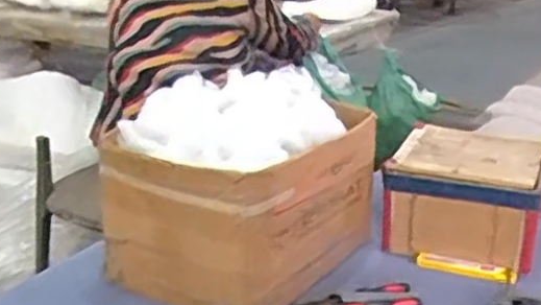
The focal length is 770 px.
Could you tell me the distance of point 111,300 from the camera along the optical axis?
994 mm

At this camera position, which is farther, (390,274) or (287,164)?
(390,274)

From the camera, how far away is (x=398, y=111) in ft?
9.559

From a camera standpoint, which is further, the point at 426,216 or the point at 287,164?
the point at 426,216

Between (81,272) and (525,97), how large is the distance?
1774mm

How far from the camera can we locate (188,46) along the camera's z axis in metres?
2.059

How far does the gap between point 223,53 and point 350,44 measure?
2.866ft

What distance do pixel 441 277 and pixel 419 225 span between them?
8.3cm

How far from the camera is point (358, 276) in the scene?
1.024 meters

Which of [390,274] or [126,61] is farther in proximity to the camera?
[126,61]

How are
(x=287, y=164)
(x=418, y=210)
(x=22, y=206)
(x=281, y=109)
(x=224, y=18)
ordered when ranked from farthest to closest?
1. (x=22, y=206)
2. (x=224, y=18)
3. (x=418, y=210)
4. (x=281, y=109)
5. (x=287, y=164)

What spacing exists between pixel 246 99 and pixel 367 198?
226mm

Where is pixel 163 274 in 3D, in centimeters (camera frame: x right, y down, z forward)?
(-12.9, 14.7, 95.1)

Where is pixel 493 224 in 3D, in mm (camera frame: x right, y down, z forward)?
(301, 97, 1022)

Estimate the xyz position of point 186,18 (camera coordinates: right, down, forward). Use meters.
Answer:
(-0.220, -0.352, 2.048)

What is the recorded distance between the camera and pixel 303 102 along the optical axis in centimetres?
98.0

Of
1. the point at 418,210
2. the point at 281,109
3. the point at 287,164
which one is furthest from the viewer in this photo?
the point at 418,210

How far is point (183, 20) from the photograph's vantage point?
2.046 meters

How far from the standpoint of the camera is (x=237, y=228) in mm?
856

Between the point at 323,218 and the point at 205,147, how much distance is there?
17.2 centimetres

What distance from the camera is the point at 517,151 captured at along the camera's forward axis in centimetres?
111.3

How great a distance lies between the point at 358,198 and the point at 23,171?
178.2 cm

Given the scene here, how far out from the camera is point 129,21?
2.063m
